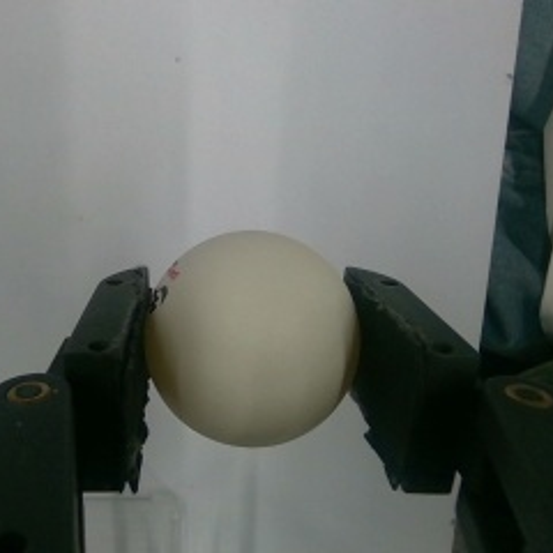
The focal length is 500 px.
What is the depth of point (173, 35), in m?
0.194
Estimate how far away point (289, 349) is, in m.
0.074
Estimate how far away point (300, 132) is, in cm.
20.2
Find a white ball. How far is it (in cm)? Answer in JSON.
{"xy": [252, 328], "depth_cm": 7.5}
